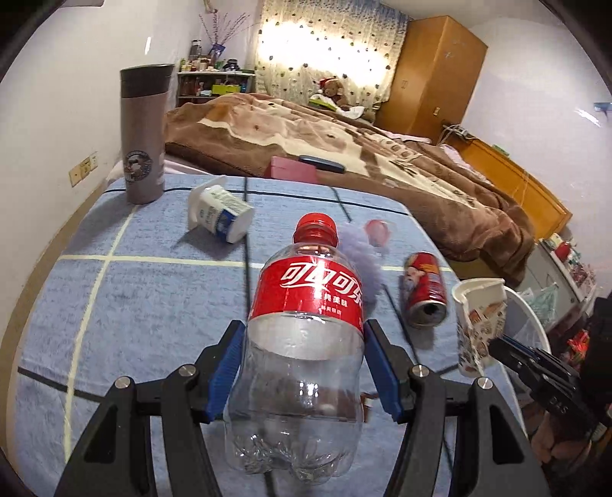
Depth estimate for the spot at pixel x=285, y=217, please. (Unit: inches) 12.7
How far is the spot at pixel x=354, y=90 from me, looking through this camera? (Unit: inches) 77.2
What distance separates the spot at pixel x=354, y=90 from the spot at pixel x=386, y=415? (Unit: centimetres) 271.7
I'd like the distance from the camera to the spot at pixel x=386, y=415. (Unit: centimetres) 16.1
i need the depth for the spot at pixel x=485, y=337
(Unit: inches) 6.2
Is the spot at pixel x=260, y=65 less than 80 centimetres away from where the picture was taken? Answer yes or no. No
